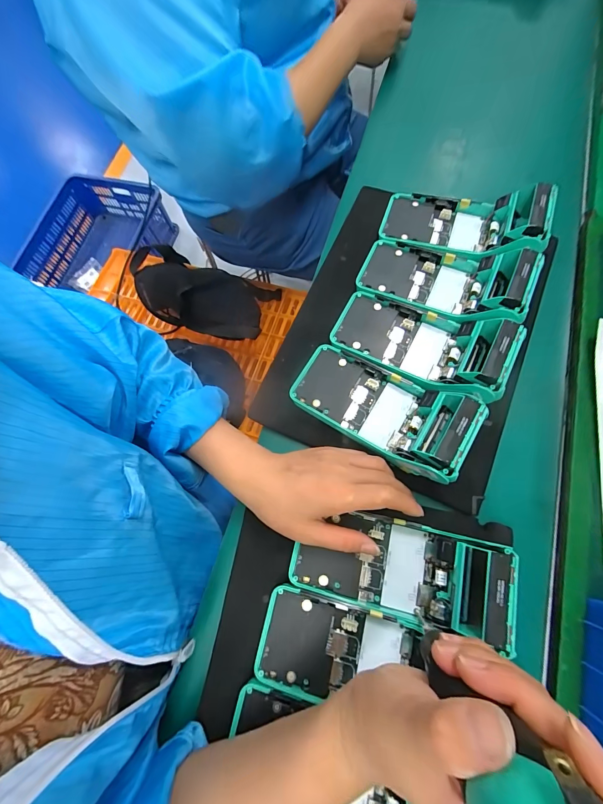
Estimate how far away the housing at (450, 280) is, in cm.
34.4
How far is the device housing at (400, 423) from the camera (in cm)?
30.8
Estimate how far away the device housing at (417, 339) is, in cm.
32.5
